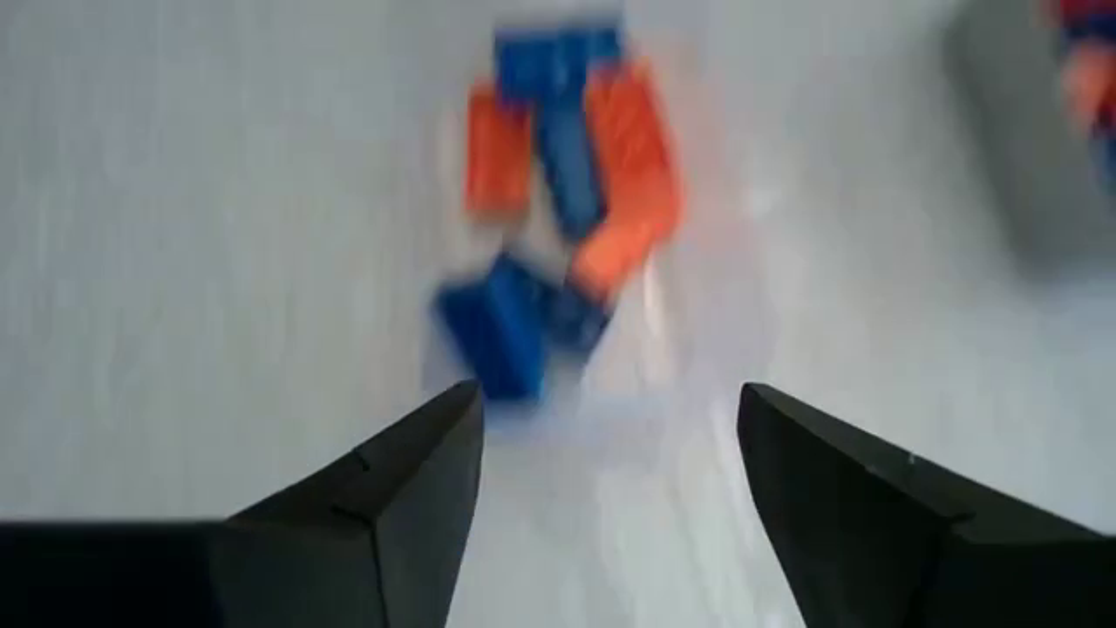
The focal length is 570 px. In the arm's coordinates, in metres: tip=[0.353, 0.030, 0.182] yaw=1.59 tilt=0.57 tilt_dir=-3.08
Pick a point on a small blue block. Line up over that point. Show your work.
Small blue block: pixel (485, 307)
Going straight down, the gripper lands at: (586, 425)
Error right in the image: about -0.044 m
Error up in the image: about 0.048 m
Image right, in the arm's axes = (cos(yaw), sin(yaw)) = (cos(1.59), sin(1.59)) = (-0.019, 1.000)
Image up, in the arm's axes = (-sin(yaw), cos(yaw)) = (-1.000, -0.019)
Move = error right * image right + error up * image up = -0.044 * (-0.019, 1.000) + 0.048 * (-1.000, -0.019) = (-0.047, -0.045) m
Goal = tip + move = (0.353, 0.030) + (-0.047, -0.045) = (0.306, -0.015) m
Length of the move = sqrt((-0.047)^2 + (-0.045)^2) = 0.065 m
Lined up before the move (within 0.02 m)? 0.065 >= 0.02, so no
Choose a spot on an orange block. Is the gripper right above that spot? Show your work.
Orange block: pixel (497, 171)
Going straight down, the gripper lands at: (586, 425)
Error right in the image: about -0.045 m
Error up in the image: about 0.122 m
Image right, in the arm's axes = (cos(yaw), sin(yaw)) = (cos(1.59), sin(1.59)) = (-0.019, 1.000)
Image up, in the arm's axes = (-sin(yaw), cos(yaw)) = (-1.000, -0.019)
Move = error right * image right + error up * image up = -0.045 * (-0.019, 1.000) + 0.122 * (-1.000, -0.019) = (-0.121, -0.047) m
Goal = tip + move = (0.353, 0.030) + (-0.121, -0.047) = (0.232, -0.017) m
Length of the move = sqrt((-0.121)^2 + (-0.047)^2) = 0.130 m
Lined up (within 0.02 m)? 0.130 >= 0.02, so no
